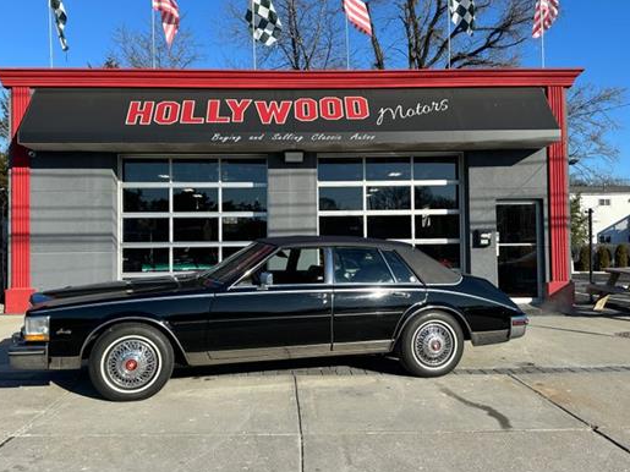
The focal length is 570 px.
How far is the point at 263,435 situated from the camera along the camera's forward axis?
4.47m

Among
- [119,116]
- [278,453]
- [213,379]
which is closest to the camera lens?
[278,453]

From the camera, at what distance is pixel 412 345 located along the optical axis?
20.0 feet

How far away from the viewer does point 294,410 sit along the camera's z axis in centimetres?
509

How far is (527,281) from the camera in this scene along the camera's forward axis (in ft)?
39.1

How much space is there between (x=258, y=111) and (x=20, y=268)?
18.0 feet

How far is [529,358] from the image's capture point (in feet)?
23.5

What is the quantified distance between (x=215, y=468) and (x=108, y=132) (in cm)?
784

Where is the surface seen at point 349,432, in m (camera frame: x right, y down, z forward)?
(0.27, 1.56, 4.54)

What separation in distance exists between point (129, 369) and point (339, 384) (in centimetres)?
211

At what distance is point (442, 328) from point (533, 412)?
138 cm

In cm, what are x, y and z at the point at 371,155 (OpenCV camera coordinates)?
(117, -168, 1189)

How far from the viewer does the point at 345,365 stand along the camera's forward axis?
265 inches

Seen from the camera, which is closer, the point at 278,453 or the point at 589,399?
the point at 278,453

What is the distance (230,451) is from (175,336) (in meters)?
1.55

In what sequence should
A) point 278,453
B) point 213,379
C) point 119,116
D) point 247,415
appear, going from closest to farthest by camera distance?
point 278,453, point 247,415, point 213,379, point 119,116

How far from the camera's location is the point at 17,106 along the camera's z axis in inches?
426

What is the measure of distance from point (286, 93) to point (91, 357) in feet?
24.0

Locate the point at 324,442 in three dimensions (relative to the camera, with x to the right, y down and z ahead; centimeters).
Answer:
(7, 157, 434)

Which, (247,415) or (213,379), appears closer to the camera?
(247,415)

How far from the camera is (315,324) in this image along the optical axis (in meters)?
5.80

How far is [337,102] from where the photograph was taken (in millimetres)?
11093

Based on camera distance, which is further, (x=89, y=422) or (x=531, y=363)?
(x=531, y=363)
